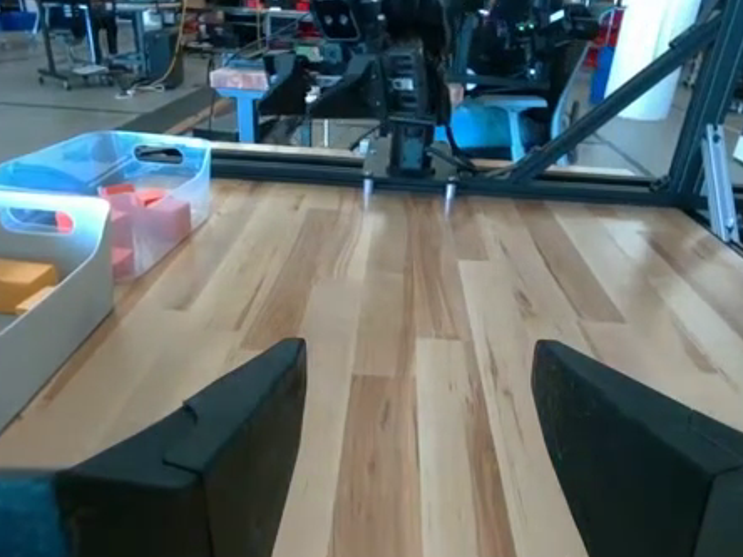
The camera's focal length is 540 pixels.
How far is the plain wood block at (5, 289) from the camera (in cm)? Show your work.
Physical size ≈ 4.0 cm
Endpoints: (5, 260), (5, 311)
Size in pixels = 311 - 260 = 51 px
Depth = focal length · physical size / size in pixels = 540 · 4.0 / 51 = 42.4 cm
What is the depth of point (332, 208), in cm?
65.6
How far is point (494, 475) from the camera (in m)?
0.299
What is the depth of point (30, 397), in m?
0.327
